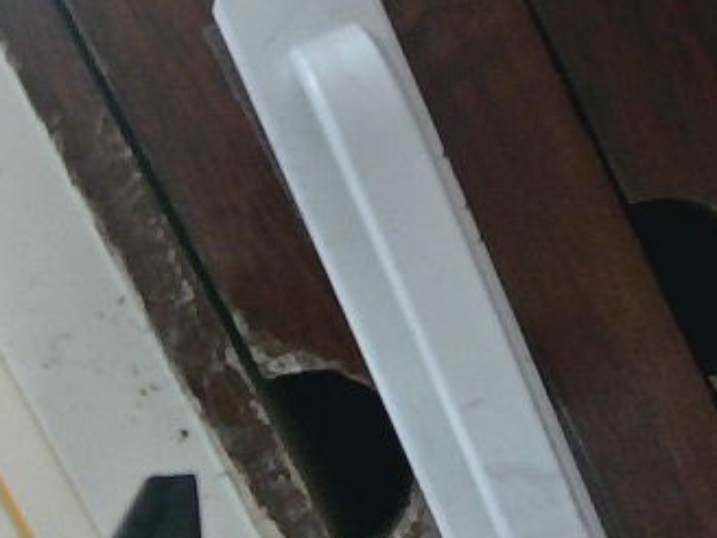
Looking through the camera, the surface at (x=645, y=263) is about 8.0 inches away.
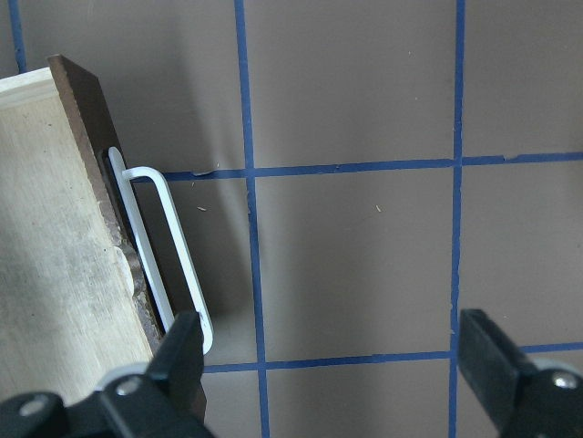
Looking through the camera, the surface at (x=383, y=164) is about 19.1 inches away.
